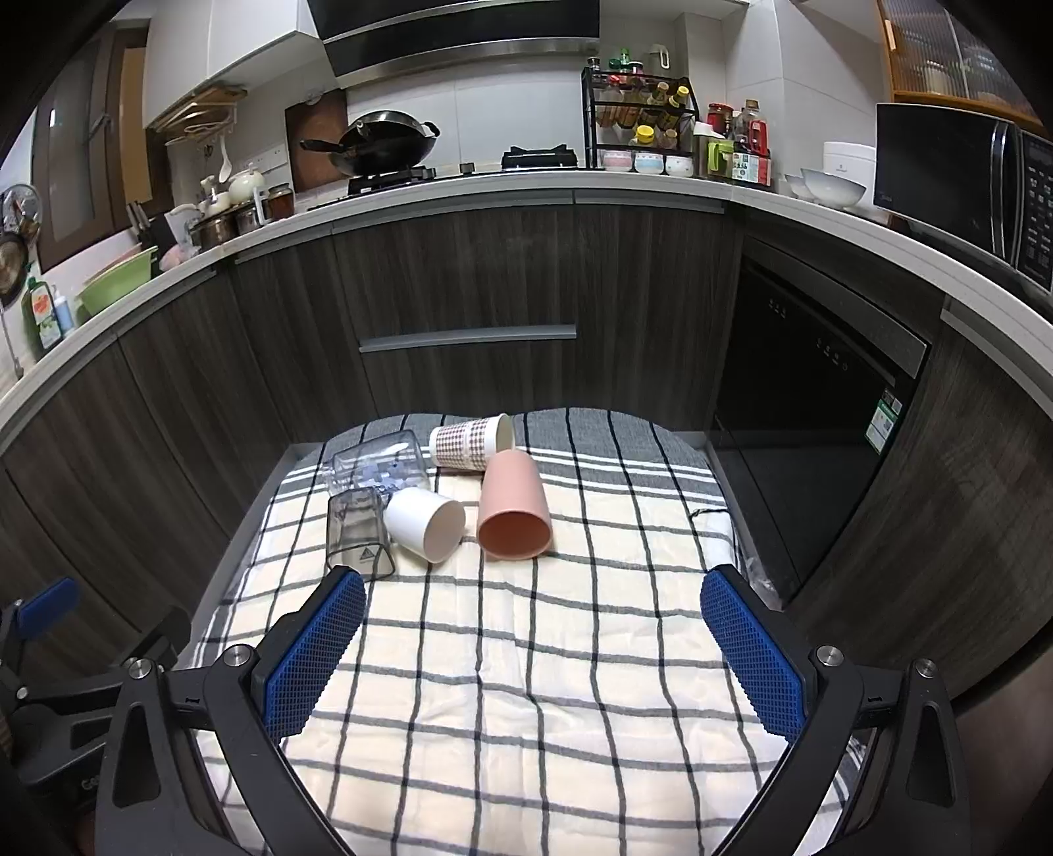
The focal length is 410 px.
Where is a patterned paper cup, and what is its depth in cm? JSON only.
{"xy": [466, 444], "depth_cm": 47.8}
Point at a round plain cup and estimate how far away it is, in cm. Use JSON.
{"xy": [513, 527], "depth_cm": 42.1}
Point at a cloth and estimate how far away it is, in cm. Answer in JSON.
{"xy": [557, 702], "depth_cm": 29.1}
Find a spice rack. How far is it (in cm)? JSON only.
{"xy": [616, 147], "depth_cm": 93.0}
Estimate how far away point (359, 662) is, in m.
0.320
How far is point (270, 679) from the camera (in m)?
0.060
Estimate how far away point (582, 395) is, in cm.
112.8
